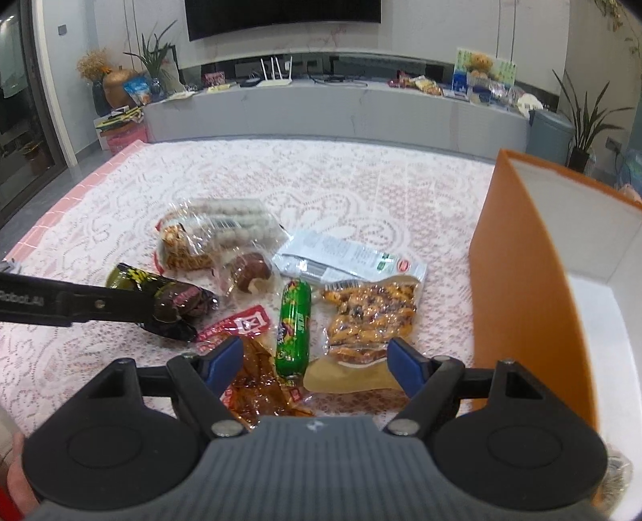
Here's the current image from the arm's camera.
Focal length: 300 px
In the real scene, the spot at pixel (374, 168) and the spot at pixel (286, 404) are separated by 35.1 centimetres, point to point.
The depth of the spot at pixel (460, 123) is 133.1 centimetres.
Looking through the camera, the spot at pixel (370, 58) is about 144.3 centimetres away.
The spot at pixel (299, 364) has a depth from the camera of 19.0 centimetres.
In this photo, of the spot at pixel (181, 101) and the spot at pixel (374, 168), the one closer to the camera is the spot at pixel (374, 168).
